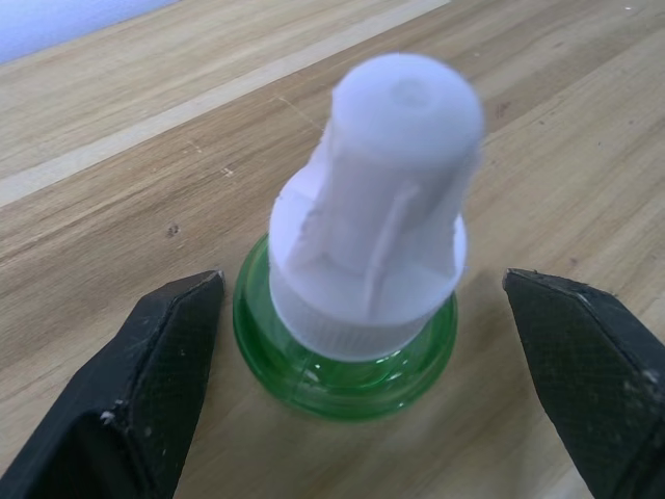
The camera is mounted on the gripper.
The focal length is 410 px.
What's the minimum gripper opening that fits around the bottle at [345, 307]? 32 mm.
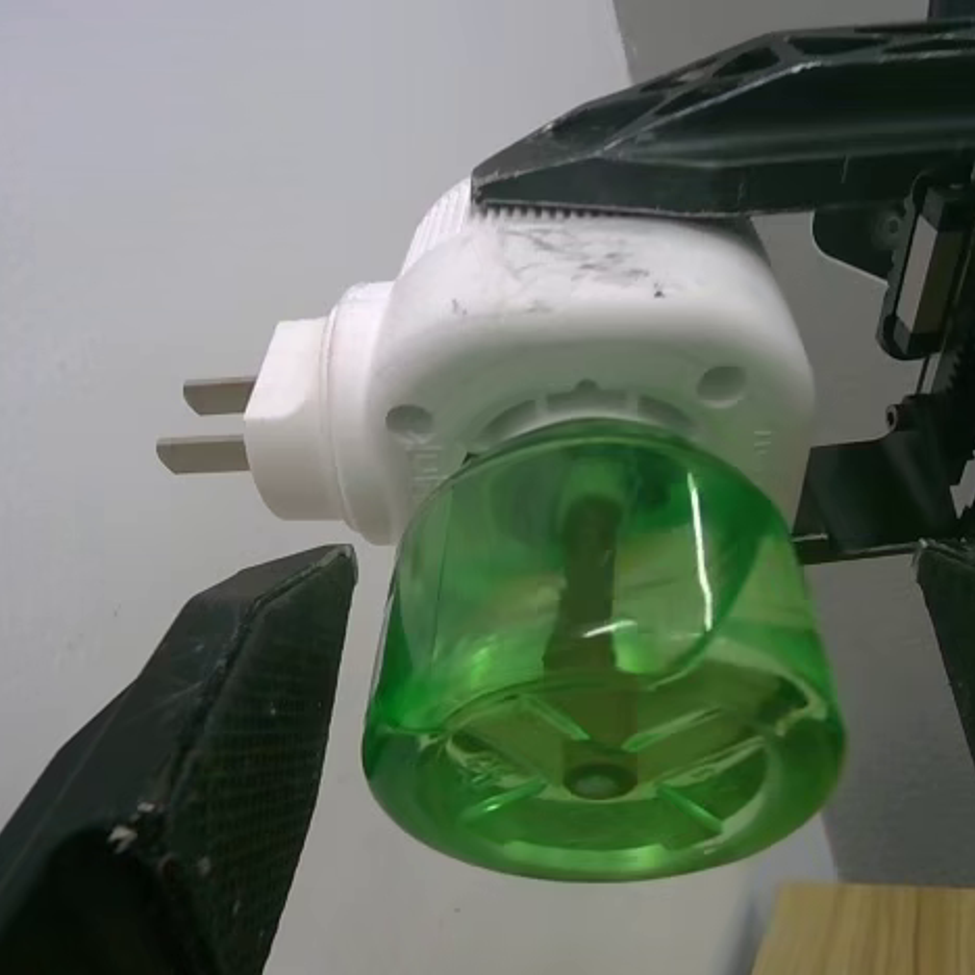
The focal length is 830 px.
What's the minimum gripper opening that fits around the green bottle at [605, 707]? 41 mm.
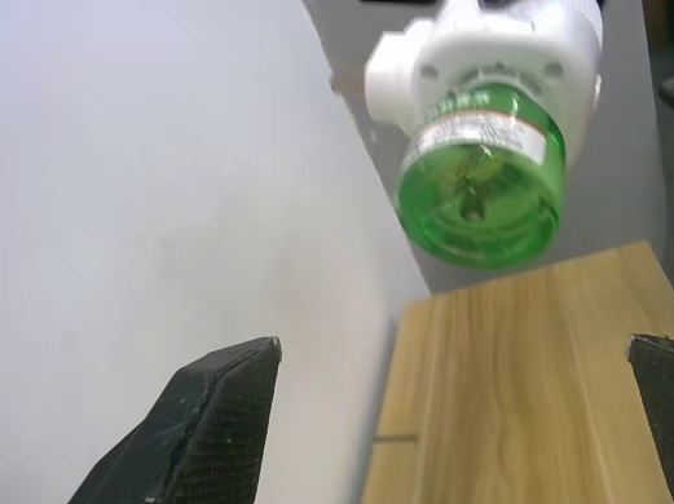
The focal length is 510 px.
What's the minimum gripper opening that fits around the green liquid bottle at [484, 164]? 40 mm.
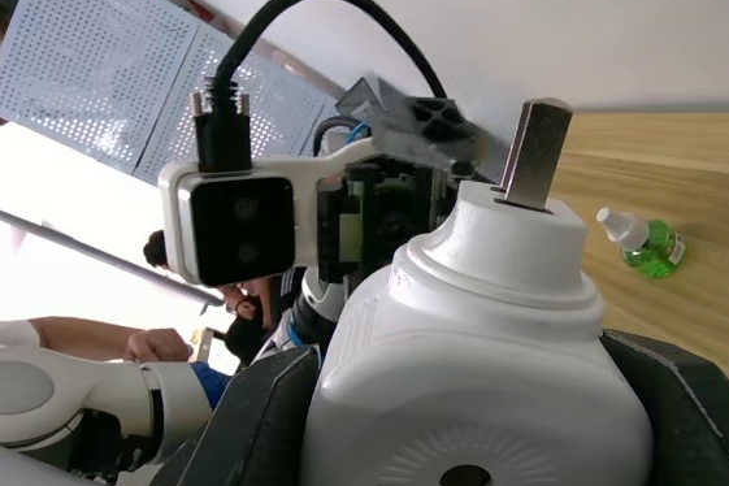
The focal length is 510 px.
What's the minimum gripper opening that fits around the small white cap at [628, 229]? 25 mm.
